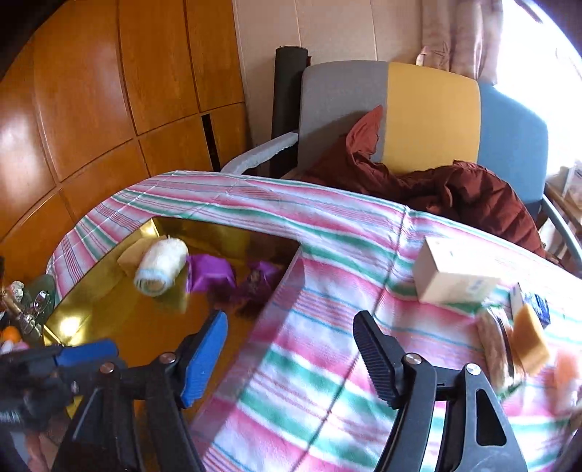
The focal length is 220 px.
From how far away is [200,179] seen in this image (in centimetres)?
54.1

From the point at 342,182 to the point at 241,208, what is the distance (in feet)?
1.168

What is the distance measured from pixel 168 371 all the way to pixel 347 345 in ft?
0.512

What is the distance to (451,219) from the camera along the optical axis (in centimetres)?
44.0

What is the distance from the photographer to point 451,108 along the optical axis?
0.517 metres

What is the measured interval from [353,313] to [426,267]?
0.089 metres

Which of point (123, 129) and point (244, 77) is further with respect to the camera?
point (244, 77)

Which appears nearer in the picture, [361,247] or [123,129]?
[361,247]

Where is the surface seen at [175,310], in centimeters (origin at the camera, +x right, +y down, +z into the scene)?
(-13.1, 6.7, 22.7)

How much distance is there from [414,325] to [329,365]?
9.4 centimetres

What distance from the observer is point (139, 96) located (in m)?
0.597

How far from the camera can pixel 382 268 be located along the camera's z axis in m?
0.246

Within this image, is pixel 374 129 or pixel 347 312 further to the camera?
pixel 374 129

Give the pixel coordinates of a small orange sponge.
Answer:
(529,340)

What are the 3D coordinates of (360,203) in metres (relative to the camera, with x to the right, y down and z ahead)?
(0.119, -0.084, 0.358)

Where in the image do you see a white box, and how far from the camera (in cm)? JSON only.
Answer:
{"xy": [455, 276], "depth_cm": 17.0}

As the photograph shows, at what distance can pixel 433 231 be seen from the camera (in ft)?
0.965

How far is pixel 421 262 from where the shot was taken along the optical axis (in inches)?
8.30

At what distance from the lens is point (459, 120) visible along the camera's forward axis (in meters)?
0.520
